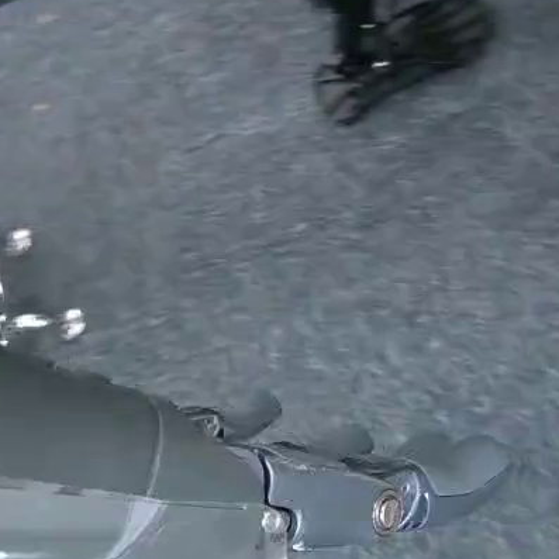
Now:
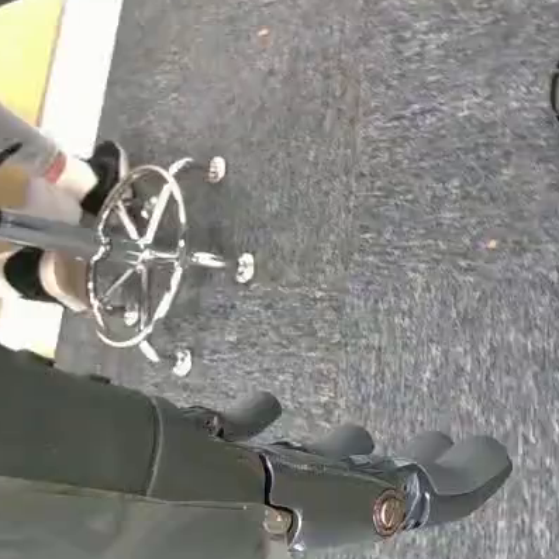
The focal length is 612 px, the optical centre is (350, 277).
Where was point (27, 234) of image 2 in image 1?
out of view
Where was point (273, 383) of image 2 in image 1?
hidden
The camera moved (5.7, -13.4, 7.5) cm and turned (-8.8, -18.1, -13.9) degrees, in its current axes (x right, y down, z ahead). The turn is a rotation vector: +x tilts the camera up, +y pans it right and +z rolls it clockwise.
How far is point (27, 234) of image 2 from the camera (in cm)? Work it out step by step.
In image 1: out of view, so can't triangulate
Depth ≈ 89.4 cm
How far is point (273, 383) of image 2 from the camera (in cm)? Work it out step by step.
In image 1: hidden, so can't triangulate
Depth ≈ 88.2 cm
